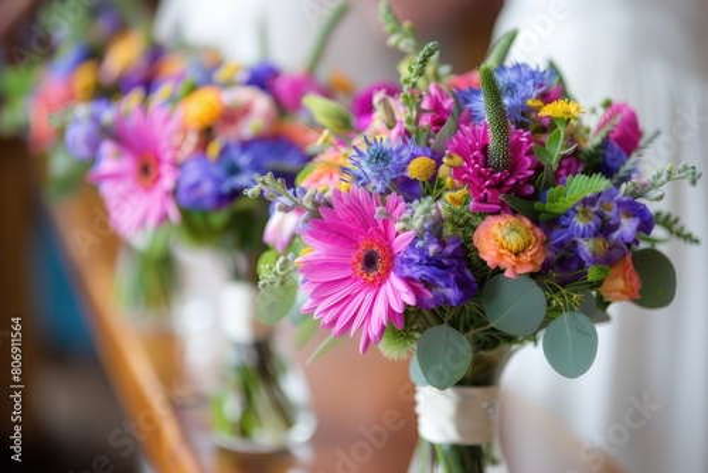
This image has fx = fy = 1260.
The orange ranunculus flower at (510, 244) is roughly 1.7 in across.
The glass vase at (257, 384) is roughly 3.4 in across.
Given the white ribbon wrap at (456, 414) and the orange ranunculus flower at (510, 244), the farther one from the lens is the white ribbon wrap.
